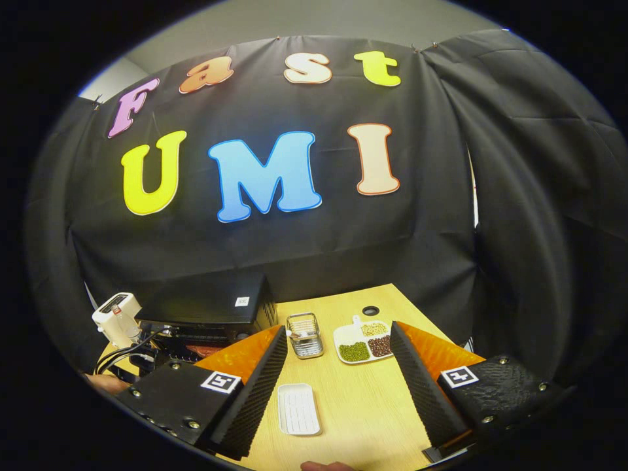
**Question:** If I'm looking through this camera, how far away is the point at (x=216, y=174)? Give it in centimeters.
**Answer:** 60.8 cm.

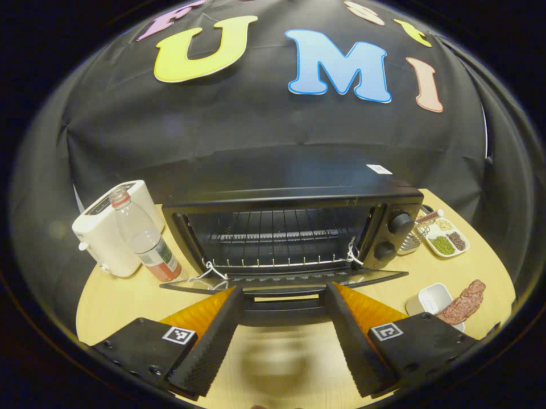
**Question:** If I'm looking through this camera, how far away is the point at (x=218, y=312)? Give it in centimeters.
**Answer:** 9.6 cm.

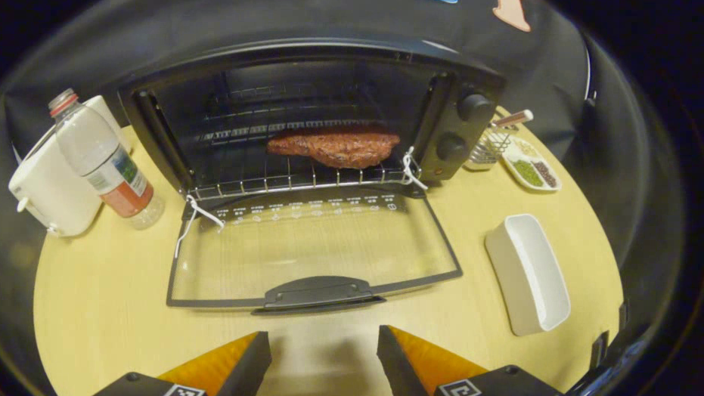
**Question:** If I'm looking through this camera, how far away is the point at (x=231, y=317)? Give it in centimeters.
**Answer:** 17.7 cm.

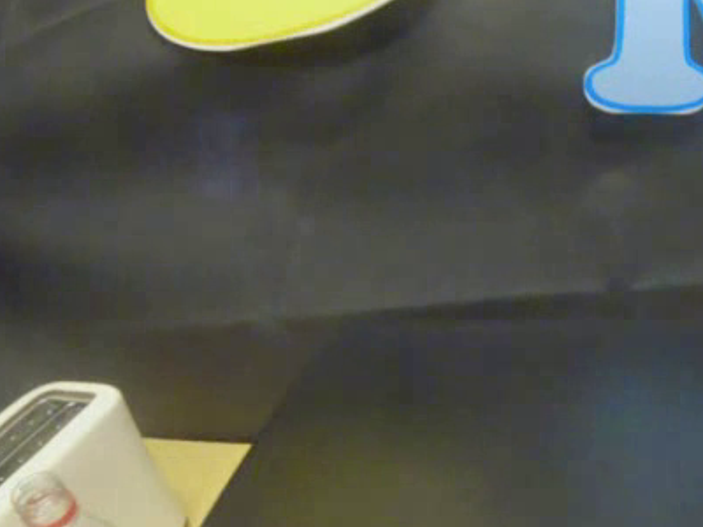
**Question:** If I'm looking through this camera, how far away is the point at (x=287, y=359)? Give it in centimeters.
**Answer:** 55.5 cm.

